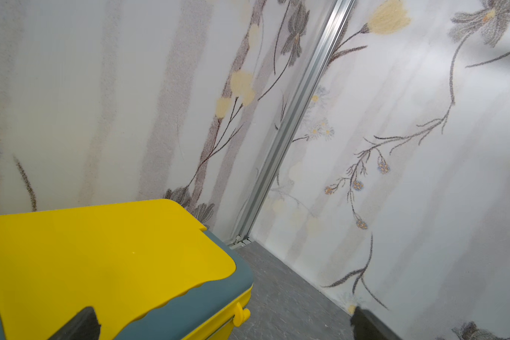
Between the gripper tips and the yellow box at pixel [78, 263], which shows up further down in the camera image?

the gripper tips

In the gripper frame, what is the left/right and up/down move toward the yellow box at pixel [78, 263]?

left by 0.099 metres / down by 0.035 metres

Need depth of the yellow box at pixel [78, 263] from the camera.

0.167 metres

